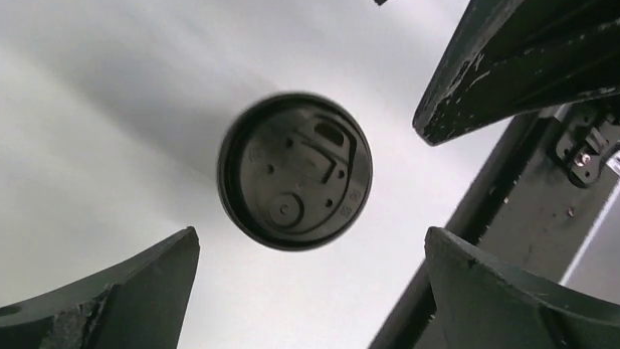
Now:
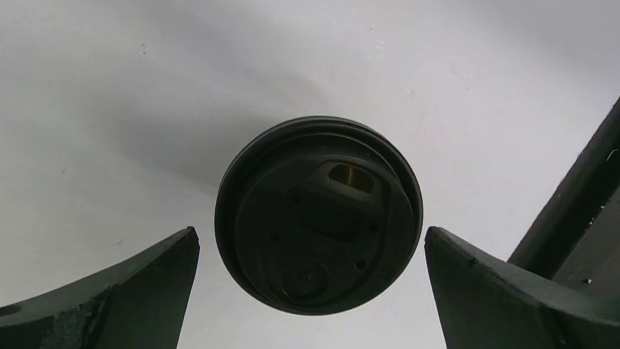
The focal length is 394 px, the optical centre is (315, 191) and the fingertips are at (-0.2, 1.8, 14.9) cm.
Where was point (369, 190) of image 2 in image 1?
[340, 145]
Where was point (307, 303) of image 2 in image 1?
[286, 230]
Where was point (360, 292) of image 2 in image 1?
[325, 226]
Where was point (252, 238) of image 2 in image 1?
[253, 168]
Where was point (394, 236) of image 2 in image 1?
[354, 183]
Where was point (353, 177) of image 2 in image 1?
[330, 133]
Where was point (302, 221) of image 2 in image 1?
[291, 160]
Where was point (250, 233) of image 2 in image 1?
[252, 163]
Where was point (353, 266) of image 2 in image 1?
[323, 203]
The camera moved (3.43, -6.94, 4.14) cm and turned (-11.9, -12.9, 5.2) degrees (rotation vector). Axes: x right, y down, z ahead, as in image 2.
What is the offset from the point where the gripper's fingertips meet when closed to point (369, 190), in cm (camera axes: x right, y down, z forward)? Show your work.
In image 1: (340, 145)
Lens distortion: small
With the camera's turn undone = (340, 145) rotated by (11.9, 12.9, -5.2) degrees = (427, 48)
Shift in y = 48 - 190 = -142 px
Pixels from centre = 48 - 191 = -143 px
Depth = (focal length · move down - pixels from centre · move ahead) / shift = (394 · (-6.94) - (-143) · 4.14) / (-142) = (-2734.36 - (-592.02)) / (-142) = -2142.34 / (-142) = 15.1 cm
Right of the camera = (x - centre x) · depth / focal length = (369 - 315) · 15.1 / 394 = 2.1 cm
Down from the camera = (y - centre y) · depth / focal length = (190 - 191) · 15.1 / 394 = 0.0 cm
From the fingertips = (right, down, depth) - fingertips = (2.1, 0.0, 15.1) - (-0.2, 1.8, 14.9) = (2.3, -1.8, 0.2) cm
Between the fingers? maybe
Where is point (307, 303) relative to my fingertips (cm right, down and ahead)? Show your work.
In image 1: (286, 230)
Lens distortion: small
With the camera's turn undone = (286, 230) rotated by (11.9, 12.9, -5.2) degrees = (375, 146)
Shift in y = 146 - 303 = -157 px
Pixels from centre = 146 - 191 = -45 px
Depth = (focal length · move down - pixels from centre · move ahead) / shift = (394 · (-6.94) - (-45) · 4.14) / (-157) = (-2734.36 - (-186.3)) / (-157) = -2548.06 / (-157) = 16.2 cm
Right of the camera = (x - centre x) · depth / focal length = (307 - 315) · 16.2 / 394 = -0.3 cm
Down from the camera = (y - centre y) · depth / focal length = (303 - 191) · 16.2 / 394 = 4.6 cm
From the fingertips = (right, down, depth) - fingertips = (-0.3, 4.6, 16.2) - (-0.2, 1.8, 14.9) = (-0.1, 2.8, 1.3) cm
Between the fingers? no
